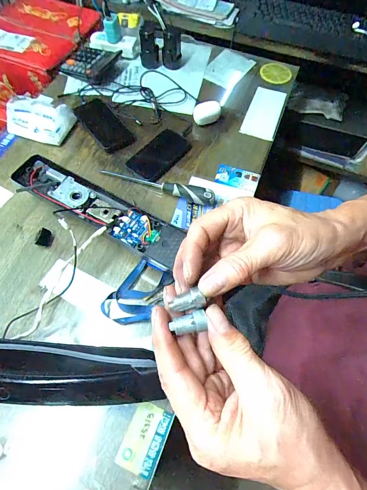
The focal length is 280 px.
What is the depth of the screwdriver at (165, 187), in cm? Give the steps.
Opposite edges: (101, 173), (215, 194)
Actual span parallel to the image plane ≈ 23.5 cm
Apparent span = sqrt((215 - 101)^2 + (194 - 173)^2) = 116 px
Depth = focal length * actual span / apparent span = 280 * 23.5 / 116 = 56.7 cm
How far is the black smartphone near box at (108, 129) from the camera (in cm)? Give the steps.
Opposite edges: (83, 103), (124, 148)
Actual span parallel to the image plane ≈ 13.9 cm
Apparent span = sqrt((124 - 83)^2 + (148 - 103)^2) = 61 px
Depth = focal length * actual span / apparent span = 280 * 13.9 / 61 = 63.8 cm
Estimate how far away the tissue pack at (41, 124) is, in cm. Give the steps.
Opposite edges: (6, 104), (74, 124)
Actual span parallel to the image plane ≈ 16.3 cm
Apparent span = sqrt((74 - 6)^2 + (124 - 104)^2) = 71 px
Depth = focal length * actual span / apparent span = 280 * 16.3 / 71 = 64.3 cm
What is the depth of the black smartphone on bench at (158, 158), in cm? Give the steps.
Opposite edges: (137, 176), (183, 136)
Actual span parallel to the image plane ≈ 13.2 cm
Apparent span = sqrt((183 - 137)^2 + (176 - 136)^2) = 61 px
Depth = focal length * actual span / apparent span = 280 * 13.2 / 61 = 60.6 cm
